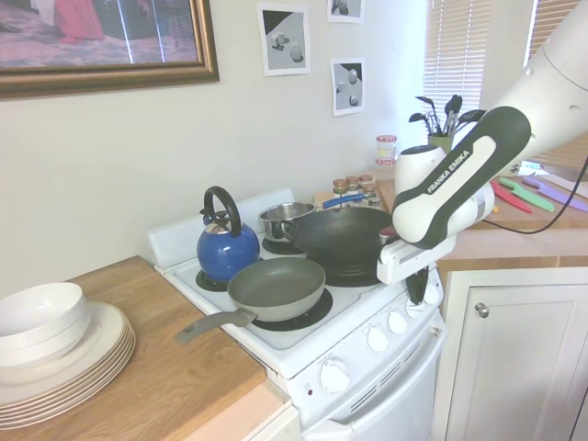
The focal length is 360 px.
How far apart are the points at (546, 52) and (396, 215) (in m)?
0.275
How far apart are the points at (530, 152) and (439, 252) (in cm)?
36.1
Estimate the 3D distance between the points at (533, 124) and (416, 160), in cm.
22.5
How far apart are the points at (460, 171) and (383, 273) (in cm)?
28.7
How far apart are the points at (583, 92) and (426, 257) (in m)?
0.420
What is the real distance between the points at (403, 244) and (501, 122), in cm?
32.2
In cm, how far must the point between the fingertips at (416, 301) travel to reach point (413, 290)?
4.3
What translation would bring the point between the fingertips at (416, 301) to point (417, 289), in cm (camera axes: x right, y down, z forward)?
-0.9, -3.3, -3.2
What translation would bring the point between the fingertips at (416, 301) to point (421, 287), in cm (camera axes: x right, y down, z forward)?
0.0, -3.8, -2.8
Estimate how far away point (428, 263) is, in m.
0.749
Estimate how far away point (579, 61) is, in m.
0.362
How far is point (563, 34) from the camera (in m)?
0.373
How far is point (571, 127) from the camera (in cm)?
40.4
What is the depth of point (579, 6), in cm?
36.3
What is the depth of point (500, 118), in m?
0.423
